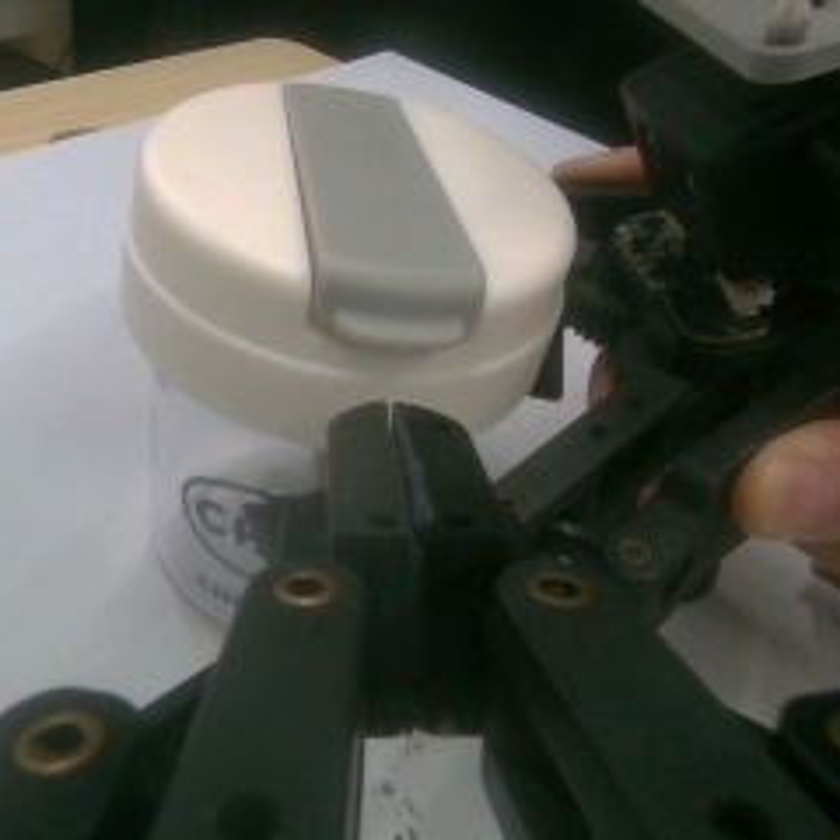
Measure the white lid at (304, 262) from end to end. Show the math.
Real span: about 7.7 cm
Opposite edges: (128, 225), (556, 315)
Apparent span = sqrt((556 - 128)^2 + (315 - 225)^2) = 437 px
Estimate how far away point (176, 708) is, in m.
0.067
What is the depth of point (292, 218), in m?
0.127
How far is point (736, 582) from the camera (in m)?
0.243
